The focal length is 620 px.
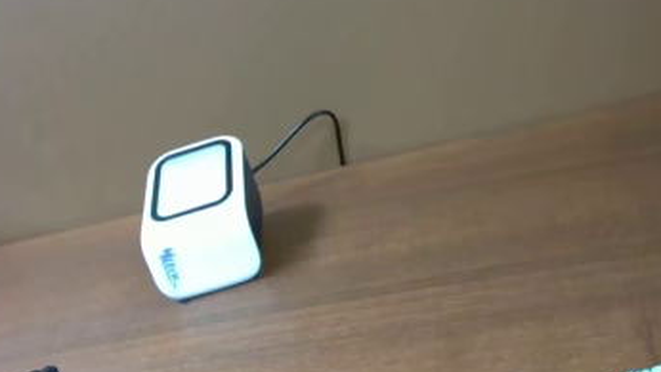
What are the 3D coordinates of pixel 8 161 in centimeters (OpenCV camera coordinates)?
(-35.8, -2.8, 70.9)

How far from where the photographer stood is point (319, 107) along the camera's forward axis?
24.71 inches

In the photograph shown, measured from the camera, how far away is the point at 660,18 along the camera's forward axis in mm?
540

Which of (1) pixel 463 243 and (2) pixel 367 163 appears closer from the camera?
(1) pixel 463 243

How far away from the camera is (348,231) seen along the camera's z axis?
0.53 m

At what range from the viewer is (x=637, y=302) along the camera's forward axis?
35.1 centimetres

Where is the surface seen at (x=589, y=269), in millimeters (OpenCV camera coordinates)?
(166, 54, 389)

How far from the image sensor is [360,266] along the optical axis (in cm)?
47.9

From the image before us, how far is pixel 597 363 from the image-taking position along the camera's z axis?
0.32m

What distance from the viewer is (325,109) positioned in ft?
2.06

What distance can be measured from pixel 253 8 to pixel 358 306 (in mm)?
309

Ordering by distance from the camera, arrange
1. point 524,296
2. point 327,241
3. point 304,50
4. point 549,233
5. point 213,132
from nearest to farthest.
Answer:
point 524,296, point 549,233, point 327,241, point 304,50, point 213,132

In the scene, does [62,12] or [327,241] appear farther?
[62,12]

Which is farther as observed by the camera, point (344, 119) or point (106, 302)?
point (344, 119)

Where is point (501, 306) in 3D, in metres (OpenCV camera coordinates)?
(0.108, 0.076, 0.385)

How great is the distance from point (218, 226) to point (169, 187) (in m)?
0.07

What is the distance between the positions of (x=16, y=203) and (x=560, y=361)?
639 mm

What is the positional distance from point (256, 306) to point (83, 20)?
1.135 ft

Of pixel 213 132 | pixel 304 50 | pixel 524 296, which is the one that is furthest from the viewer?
pixel 213 132

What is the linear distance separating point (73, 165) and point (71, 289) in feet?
0.53

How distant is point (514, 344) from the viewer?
354mm

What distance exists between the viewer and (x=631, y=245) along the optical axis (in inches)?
15.59

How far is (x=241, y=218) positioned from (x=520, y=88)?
29.7 cm
